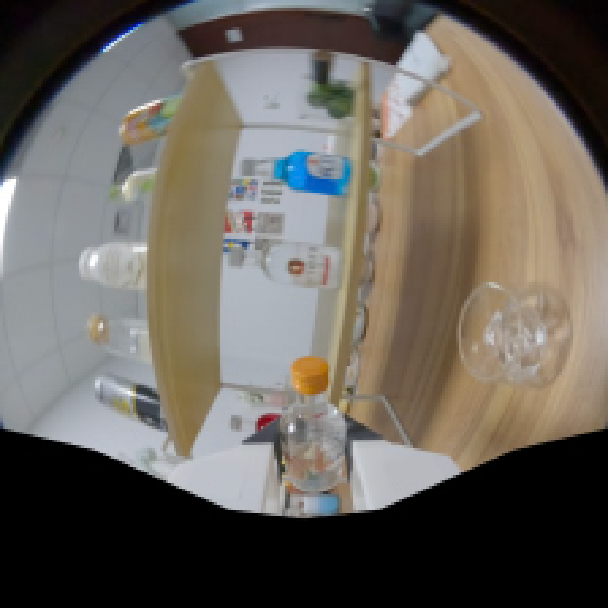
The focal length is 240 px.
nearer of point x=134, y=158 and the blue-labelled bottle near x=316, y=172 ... the blue-labelled bottle near x=316, y=172
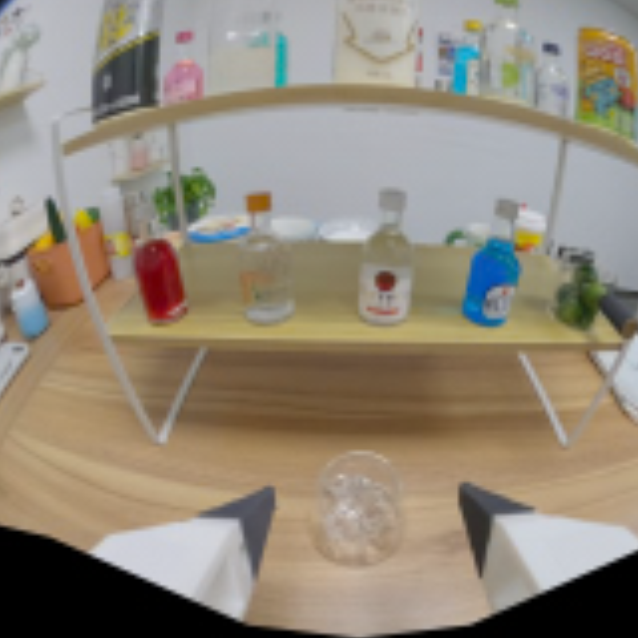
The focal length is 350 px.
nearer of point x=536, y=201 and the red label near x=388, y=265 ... the red label near x=388, y=265
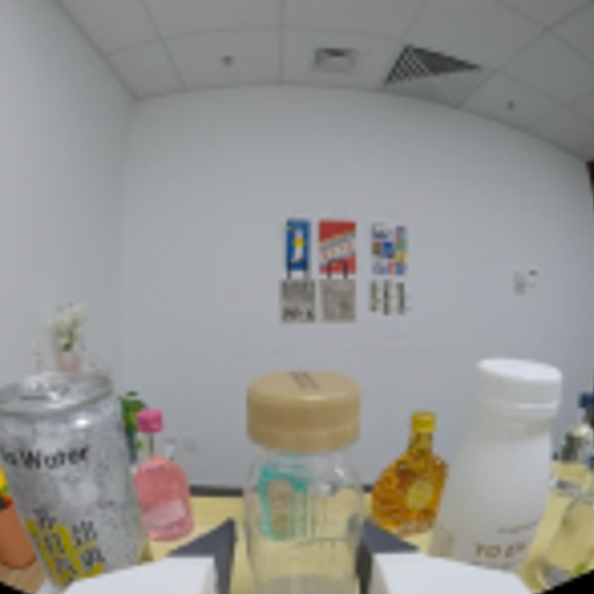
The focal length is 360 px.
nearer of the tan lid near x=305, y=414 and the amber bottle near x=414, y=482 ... the tan lid
